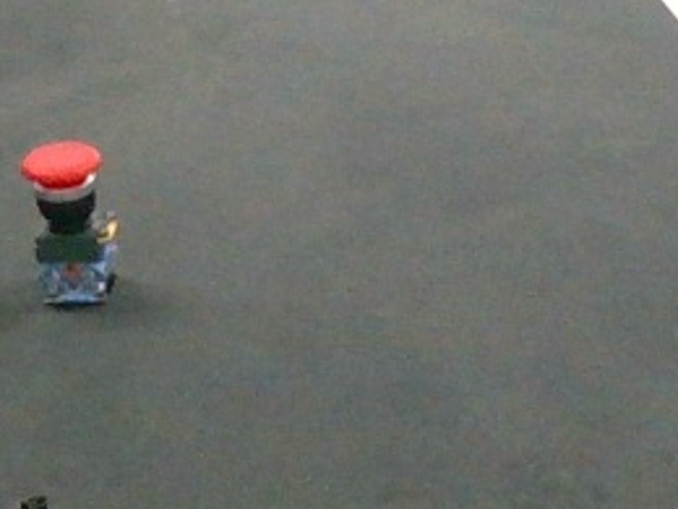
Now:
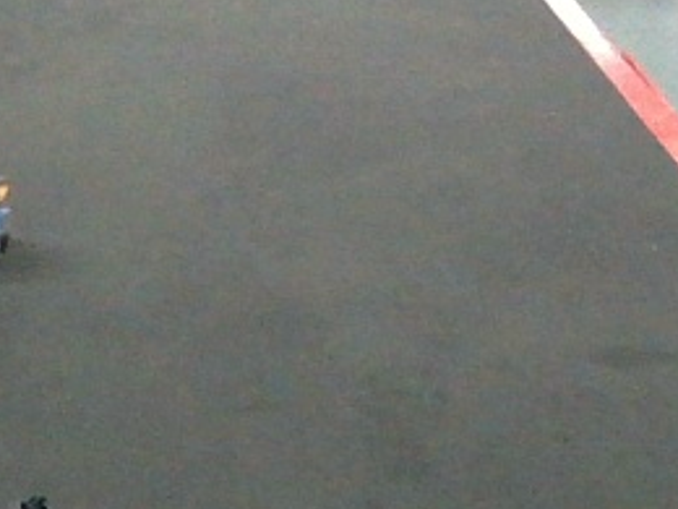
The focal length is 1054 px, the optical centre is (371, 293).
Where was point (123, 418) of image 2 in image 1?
[241, 500]
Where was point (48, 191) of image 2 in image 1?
[157, 223]
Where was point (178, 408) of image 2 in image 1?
[301, 491]
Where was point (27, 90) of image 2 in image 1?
[136, 106]
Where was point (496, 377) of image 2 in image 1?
[658, 471]
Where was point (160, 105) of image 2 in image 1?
[274, 128]
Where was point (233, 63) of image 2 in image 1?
[350, 84]
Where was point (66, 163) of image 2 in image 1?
[176, 191]
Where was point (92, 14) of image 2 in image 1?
[202, 25]
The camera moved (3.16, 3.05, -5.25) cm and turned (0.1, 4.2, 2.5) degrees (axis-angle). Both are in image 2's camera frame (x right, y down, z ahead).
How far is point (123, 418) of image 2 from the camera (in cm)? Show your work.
Match in image 1: (241, 500)
Lens distortion: small
Corrected for the turn = (241, 500) rotated by (-0.1, -4.2, -2.5) degrees = (171, 512)
Disparity in y = 512 - 418 = 94 px
Pixels from centre = 512 - 293 = 219 px
Depth = (focal length * move down - pixels from centre * move ahead) / disparity = (1054 * 3.05 - 219 * (-5.25)) / 94 = (3214.7 - (-1149.75)) / 94 = 4364.45 / 94 = 46.4 cm
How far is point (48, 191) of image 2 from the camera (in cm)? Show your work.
Match in image 1: (157, 223)
Lens distortion: small
Corrected for the turn = (157, 223) rotated by (-0.1, -4.2, -2.5) degrees = (72, 235)
Disparity in y = 235 - 191 = 44 px
Pixels from centre = 235 - 293 = -58 px
Depth = (focal length * move down - pixels from centre * move ahead) / disparity = (1054 * 3.05 - (-58) * (-5.25)) / 44 = (3214.7 - 304.5) / 44 = 2910.2 / 44 = 66.1 cm
